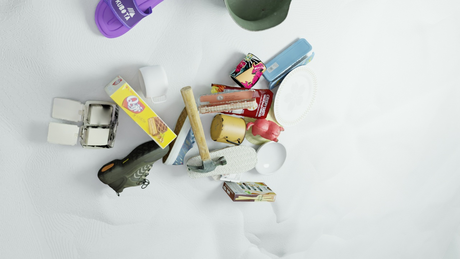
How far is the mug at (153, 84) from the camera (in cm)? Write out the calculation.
Edge pixels: (153, 65), (153, 103)
True size parallel to the image plane ≈ 11.3 cm
Size in the image = 103 − 65 = 38 px
Focal length ≈ 330 px
Depth = focal length × true size / size in the image = 330 × 11.3 / 38 = 98.1 cm
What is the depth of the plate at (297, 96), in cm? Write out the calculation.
Edge pixels: (309, 68), (281, 125)
True size parallel to the image plane ≈ 24.1 cm
Size in the image = √((309 − 281)² + (125 − 68)²) = 64 px
Depth = focal length × true size / size in the image = 330 × 24.1 / 64 = 124.3 cm
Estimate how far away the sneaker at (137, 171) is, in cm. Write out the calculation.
Edge pixels: (102, 182), (168, 145)
True size parallel to the image plane ≈ 24.4 cm
Size in the image = √((168 − 102)² + (182 − 145)²) = 76 px
Depth = focal length × true size / size in the image = 330 × 24.4 / 76 = 105.9 cm
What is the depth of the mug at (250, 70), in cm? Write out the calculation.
Edge pixels: (259, 59), (237, 84)
True size parallel to the image plane ≈ 11.3 cm
Size in the image = √((259 − 237)² + (84 − 59)²) = 33 px
Depth = focal length × true size / size in the image = 330 × 11.3 / 33 = 113.0 cm
